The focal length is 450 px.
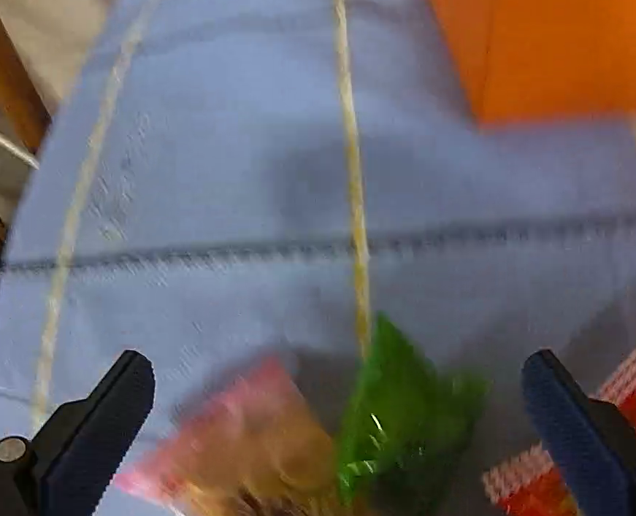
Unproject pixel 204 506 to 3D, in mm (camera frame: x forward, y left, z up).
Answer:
(137, 40, -87)

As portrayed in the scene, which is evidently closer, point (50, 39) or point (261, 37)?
point (261, 37)

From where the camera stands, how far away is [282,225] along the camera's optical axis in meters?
0.200

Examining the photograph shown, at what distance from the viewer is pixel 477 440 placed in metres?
0.149

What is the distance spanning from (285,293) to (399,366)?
64 mm

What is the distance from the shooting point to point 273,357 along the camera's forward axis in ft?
0.581

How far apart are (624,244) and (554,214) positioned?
0.036 metres

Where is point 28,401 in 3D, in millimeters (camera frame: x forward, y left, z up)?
(191, 151, -77)

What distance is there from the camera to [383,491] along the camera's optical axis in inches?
5.31

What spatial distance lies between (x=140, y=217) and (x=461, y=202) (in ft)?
0.516

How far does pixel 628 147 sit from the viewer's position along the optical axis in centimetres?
18.0

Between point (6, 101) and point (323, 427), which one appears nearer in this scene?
point (323, 427)

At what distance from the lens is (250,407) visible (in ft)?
0.525

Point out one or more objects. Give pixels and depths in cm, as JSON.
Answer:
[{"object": "green wrapper", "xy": [402, 436], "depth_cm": 13.4}, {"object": "blue cloth", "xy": [234, 129], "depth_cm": 22.9}]

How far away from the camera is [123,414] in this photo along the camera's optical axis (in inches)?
3.53

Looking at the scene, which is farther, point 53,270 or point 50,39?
point 50,39

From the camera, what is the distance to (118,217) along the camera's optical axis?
22.3 centimetres

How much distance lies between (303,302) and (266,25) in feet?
0.607
